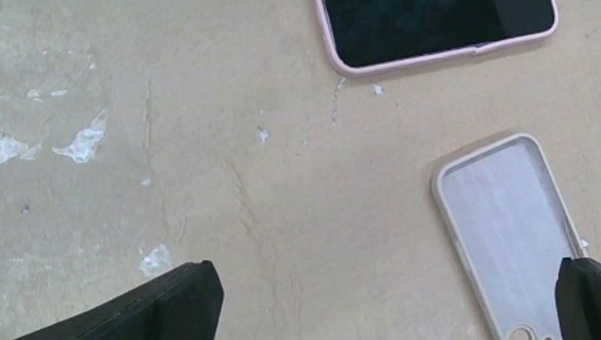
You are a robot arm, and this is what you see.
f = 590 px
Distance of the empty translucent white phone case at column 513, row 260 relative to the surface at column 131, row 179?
I'd say 21.9 centimeters.
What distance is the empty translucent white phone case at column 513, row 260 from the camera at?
Maybe 34.5 centimeters.
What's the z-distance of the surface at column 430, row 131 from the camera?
It's about 34.6 centimeters away.
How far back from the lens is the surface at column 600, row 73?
I'd say 36.5 centimeters.
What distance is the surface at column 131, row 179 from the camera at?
It's roughly 32.1 centimeters from the lens.
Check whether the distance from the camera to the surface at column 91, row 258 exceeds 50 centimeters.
No.
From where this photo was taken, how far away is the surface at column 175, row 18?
I'd estimate 33.2 centimeters.
